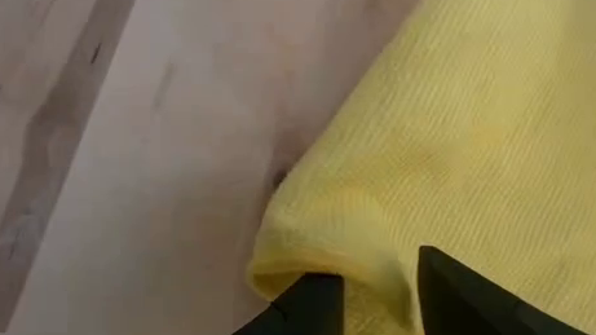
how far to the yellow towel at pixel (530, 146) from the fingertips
Approximately 6.9 centimetres
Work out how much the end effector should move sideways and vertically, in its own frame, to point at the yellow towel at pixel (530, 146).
Right: 5.2 centimetres, then up: 2.4 centimetres
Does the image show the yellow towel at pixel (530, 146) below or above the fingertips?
Above
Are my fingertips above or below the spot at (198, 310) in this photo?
Above
